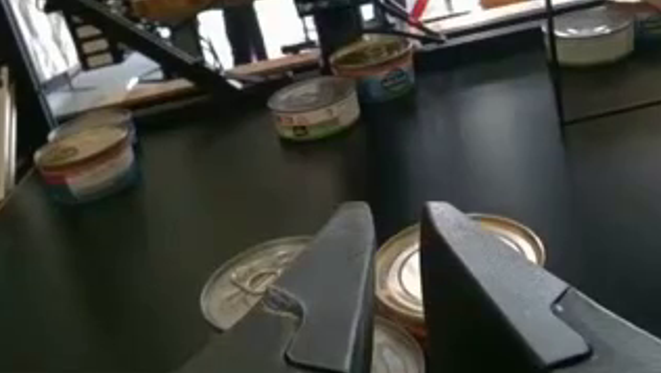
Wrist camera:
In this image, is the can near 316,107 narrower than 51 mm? No
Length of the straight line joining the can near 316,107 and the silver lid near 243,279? 270 mm
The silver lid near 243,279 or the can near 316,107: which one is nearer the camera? The silver lid
